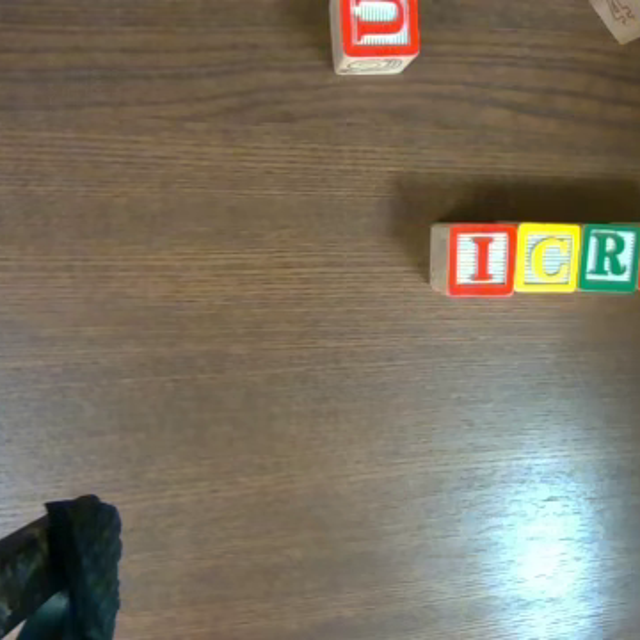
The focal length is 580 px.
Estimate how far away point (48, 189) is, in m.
0.232
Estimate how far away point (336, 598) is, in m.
0.295
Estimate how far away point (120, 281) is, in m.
0.244
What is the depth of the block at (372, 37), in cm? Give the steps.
Real size ≈ 3.3 cm
Endpoints: (333, 37), (418, 37)
Apparent size = 418 - 333 = 85 px
Distance = focal length * real size / apparent size = 580 * 3.3 / 85 = 22.5 cm
